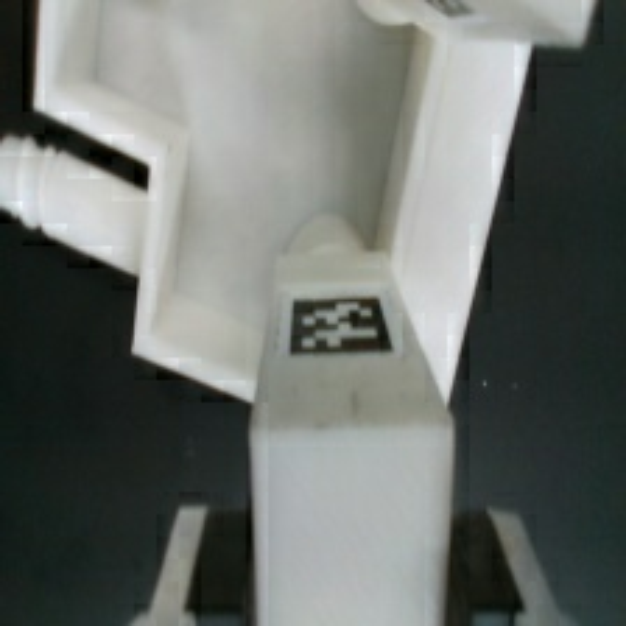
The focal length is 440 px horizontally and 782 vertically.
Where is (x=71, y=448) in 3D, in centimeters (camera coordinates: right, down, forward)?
(-9.1, 2.9, 16.3)

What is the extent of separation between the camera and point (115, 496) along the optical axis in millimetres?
167

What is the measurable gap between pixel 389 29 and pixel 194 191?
0.226 ft

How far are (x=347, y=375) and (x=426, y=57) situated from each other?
0.068m

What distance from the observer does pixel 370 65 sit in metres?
0.139

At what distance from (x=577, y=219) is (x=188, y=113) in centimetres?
13.1

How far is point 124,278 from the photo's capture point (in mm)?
152

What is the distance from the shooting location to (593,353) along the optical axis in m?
0.160

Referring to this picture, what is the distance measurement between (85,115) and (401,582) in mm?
104

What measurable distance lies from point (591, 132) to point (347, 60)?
82mm

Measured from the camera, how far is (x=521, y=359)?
16.0 centimetres

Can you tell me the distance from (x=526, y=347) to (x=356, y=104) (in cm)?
7.9

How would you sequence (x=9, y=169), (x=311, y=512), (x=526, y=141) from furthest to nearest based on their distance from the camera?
(x=526, y=141)
(x=9, y=169)
(x=311, y=512)

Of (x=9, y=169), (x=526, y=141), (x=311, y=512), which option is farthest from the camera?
(x=526, y=141)

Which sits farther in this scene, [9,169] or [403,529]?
[9,169]

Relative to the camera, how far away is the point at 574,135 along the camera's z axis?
0.146 meters

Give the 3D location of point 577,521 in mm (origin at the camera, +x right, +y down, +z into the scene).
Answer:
(101, 47, 172)

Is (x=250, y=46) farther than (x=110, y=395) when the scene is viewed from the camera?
No

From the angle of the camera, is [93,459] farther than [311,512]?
Yes

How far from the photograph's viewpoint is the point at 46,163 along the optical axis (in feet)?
0.419

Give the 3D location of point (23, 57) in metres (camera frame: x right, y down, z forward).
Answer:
(-0.092, -0.044, 0.139)

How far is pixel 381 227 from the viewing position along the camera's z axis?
142 millimetres

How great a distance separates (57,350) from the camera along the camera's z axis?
0.157m
